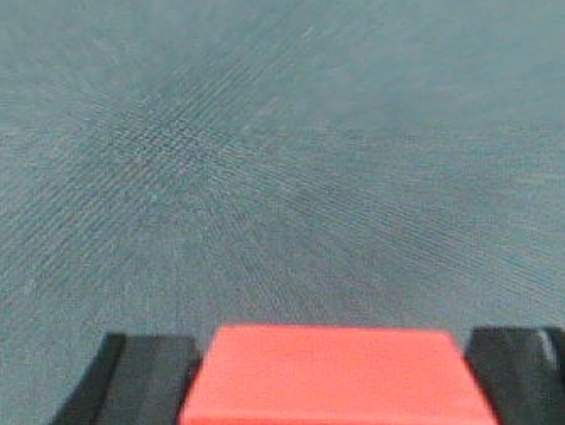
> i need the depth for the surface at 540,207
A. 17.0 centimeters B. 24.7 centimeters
B.
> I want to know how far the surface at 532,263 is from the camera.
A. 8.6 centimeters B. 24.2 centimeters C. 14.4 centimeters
B.
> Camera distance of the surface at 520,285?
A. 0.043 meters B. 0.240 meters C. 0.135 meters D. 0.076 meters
B.
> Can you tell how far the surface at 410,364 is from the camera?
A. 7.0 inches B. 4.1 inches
B.
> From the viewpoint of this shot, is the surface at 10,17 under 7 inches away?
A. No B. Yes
A.
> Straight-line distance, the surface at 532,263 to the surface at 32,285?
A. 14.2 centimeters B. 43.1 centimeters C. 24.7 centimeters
A.
